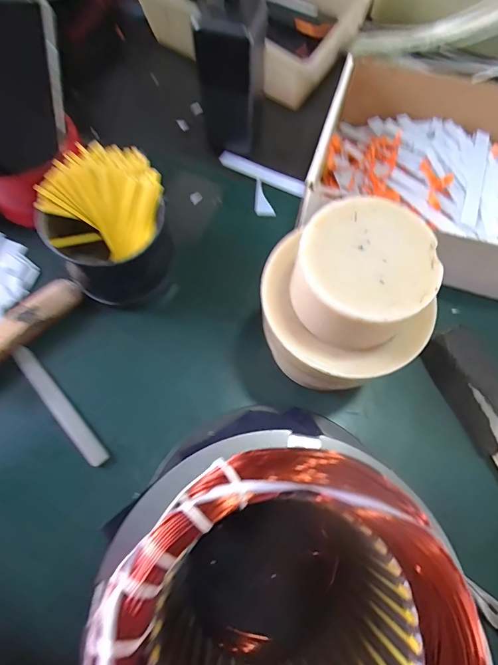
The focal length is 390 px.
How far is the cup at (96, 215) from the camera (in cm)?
34.8
